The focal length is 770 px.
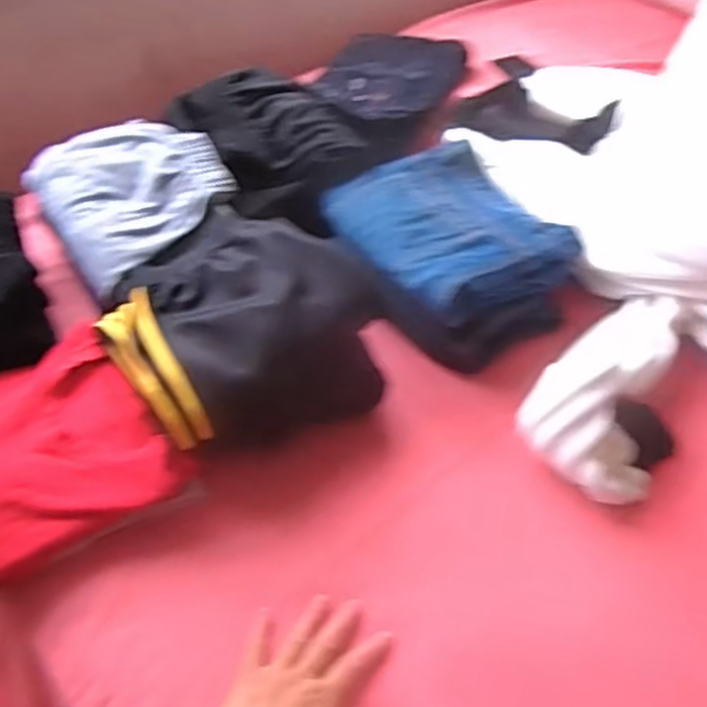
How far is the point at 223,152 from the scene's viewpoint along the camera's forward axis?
0.876 m

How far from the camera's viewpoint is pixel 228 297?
2.400ft

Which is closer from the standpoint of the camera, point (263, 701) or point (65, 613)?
point (263, 701)

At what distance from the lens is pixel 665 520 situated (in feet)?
2.368

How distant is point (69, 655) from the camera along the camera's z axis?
601 millimetres

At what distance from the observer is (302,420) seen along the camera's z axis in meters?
0.713

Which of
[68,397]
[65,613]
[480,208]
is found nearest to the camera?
[65,613]

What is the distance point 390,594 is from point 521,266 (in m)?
0.359

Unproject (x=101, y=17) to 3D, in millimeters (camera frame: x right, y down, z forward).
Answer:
(-378, -502, 1120)

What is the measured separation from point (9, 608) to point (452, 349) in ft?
1.680

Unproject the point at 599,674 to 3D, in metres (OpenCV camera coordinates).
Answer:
(0.188, 0.249, 0.618)

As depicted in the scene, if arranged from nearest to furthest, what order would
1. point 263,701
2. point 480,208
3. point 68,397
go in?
point 263,701 < point 68,397 < point 480,208

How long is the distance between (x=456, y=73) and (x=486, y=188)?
37.9 centimetres

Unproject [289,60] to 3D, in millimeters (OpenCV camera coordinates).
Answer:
(-117, -519, 1359)

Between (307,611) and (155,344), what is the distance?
0.266 m

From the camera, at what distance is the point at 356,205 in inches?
34.48

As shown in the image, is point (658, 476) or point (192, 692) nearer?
point (192, 692)

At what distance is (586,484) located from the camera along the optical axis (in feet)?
2.264

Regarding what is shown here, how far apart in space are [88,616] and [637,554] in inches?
18.59

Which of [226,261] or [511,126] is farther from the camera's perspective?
[511,126]

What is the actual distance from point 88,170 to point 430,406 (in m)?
0.465

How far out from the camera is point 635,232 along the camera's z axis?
898mm

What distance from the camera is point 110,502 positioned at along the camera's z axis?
25.48 inches
